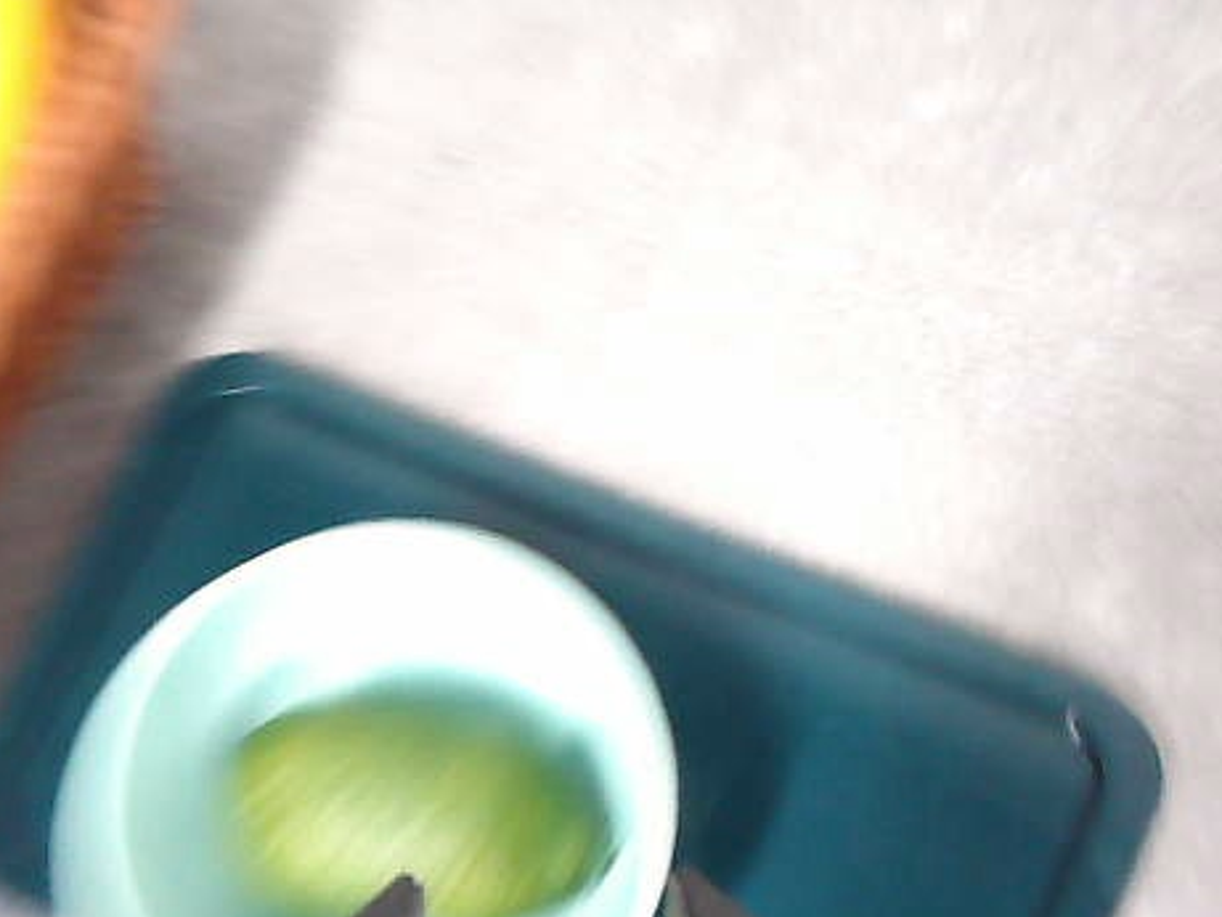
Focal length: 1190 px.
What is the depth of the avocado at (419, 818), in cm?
25.0
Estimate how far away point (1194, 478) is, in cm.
28.4
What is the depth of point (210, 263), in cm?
33.9
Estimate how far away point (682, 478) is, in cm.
30.4
